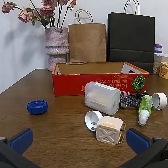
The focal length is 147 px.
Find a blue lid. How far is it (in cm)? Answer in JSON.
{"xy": [37, 107], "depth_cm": 35.4}
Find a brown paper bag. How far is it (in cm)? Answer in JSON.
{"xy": [87, 42], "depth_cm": 78.5}
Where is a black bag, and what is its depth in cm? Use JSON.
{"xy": [131, 38], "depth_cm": 71.2}
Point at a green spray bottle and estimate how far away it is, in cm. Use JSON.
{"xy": [144, 106], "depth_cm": 33.7}
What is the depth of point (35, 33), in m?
0.848
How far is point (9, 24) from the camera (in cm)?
82.8
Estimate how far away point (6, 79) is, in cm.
97.2
